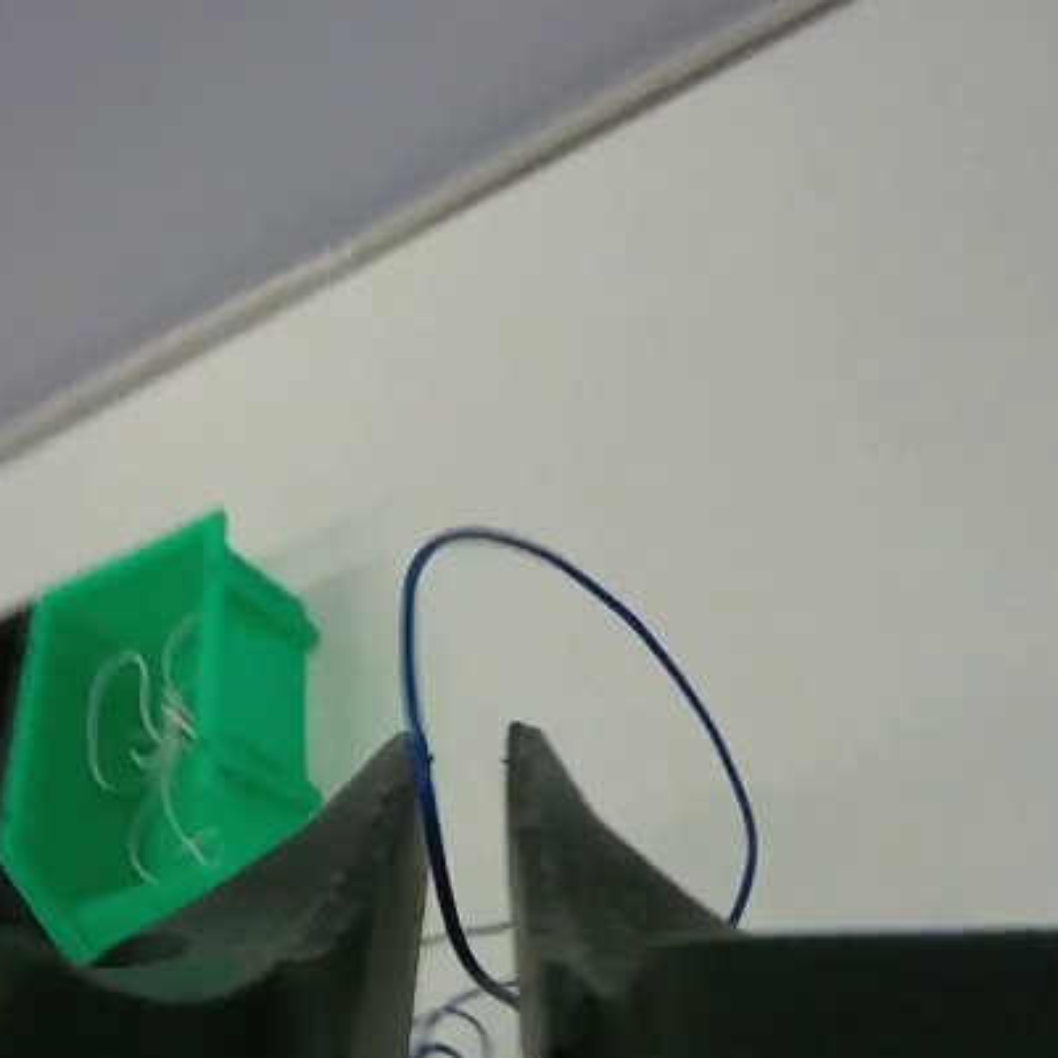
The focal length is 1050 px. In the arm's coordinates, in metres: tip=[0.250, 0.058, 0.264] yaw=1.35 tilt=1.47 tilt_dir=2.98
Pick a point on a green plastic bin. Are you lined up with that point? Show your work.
Green plastic bin: pixel (156, 769)
Going straight down, the gripper lands at: (871, 1052)
Offset right in the picture ~ -0.318 m
Offset up in the picture ~ 0.161 m
Picture right, in the arm's axes = (cos(yaw), sin(yaw)) = (cos(1.35), sin(1.35)) = (0.219, 0.976)
Picture up, in the arm's axes = (-sin(yaw), cos(yaw)) = (-0.976, 0.219)
Move = offset right * picture right + offset up * picture up = -0.318 * (0.219, 0.976) + 0.161 * (-0.976, 0.219) = (-0.227, -0.275) m
Goal = tip + move = (0.250, 0.058) + (-0.227, -0.275) = (0.023, -0.217) m
Distance to move = sqrt((-0.227)**2 + (-0.275)**2) = 0.357 m
Lined up (within 0.02 m)? 0.357 >= 0.02, so no
